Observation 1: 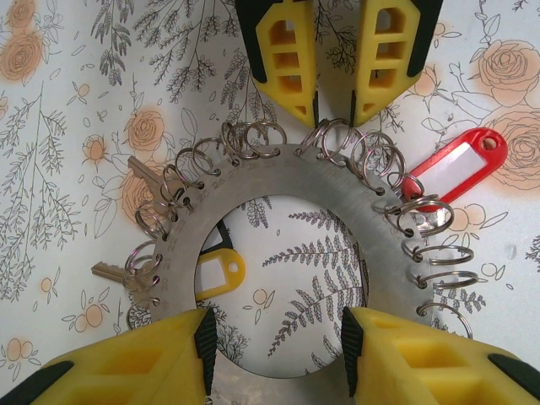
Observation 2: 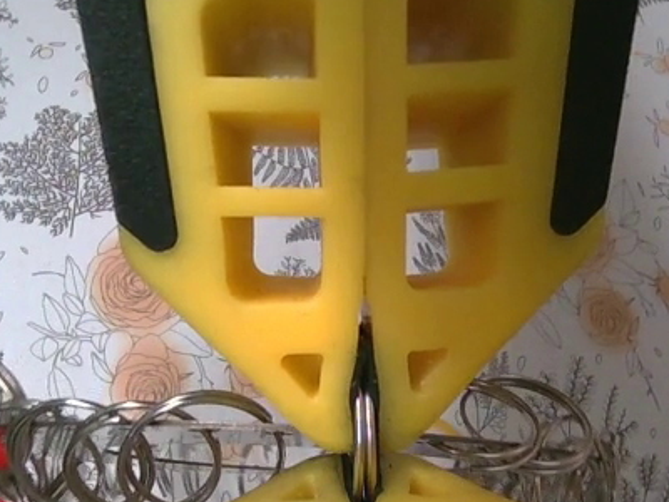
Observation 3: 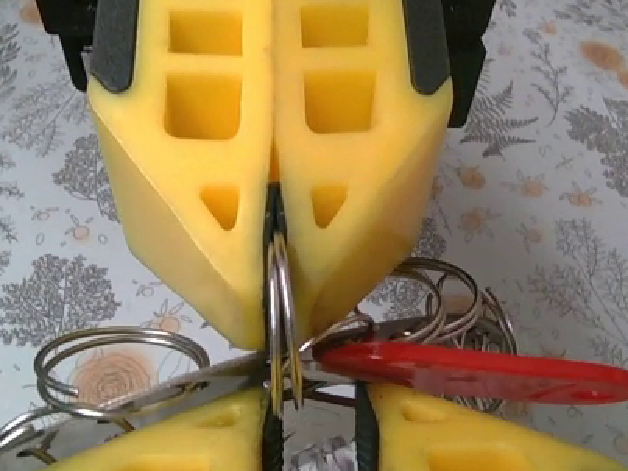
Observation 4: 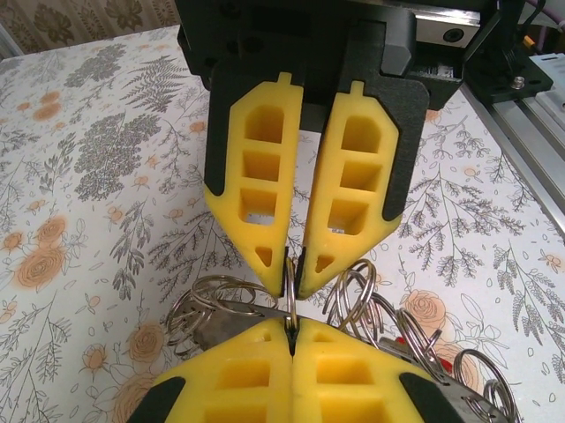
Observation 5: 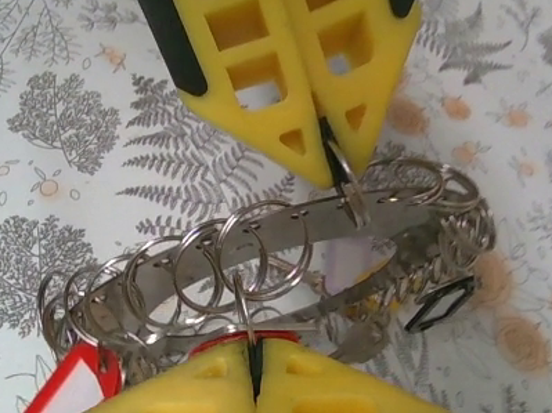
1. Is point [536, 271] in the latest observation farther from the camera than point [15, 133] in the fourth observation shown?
No.
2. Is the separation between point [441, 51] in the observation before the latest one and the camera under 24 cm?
Yes.
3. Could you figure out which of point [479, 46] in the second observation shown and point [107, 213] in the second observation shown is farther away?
Point [107, 213] in the second observation shown.
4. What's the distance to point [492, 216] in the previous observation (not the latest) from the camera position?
27.0 cm.
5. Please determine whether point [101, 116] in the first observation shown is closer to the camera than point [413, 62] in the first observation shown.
No.
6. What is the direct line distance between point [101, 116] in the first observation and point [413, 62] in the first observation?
19.2 cm.
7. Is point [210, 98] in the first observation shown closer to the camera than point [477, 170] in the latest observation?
Yes.
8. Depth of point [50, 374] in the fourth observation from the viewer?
24.6 cm.
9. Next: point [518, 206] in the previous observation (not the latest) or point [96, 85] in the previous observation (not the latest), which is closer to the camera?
Point [518, 206] in the previous observation (not the latest).
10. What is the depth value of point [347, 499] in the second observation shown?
7.7 cm.
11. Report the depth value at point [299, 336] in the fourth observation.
8.0 cm.
